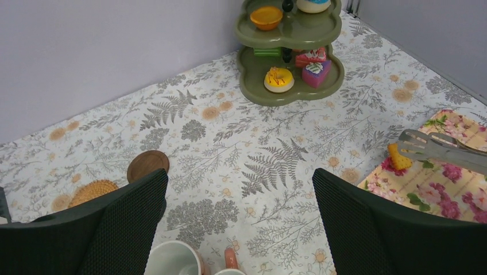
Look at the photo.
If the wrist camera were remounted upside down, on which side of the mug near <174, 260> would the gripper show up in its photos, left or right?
Left.
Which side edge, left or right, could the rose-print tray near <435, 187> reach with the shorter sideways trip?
Right.
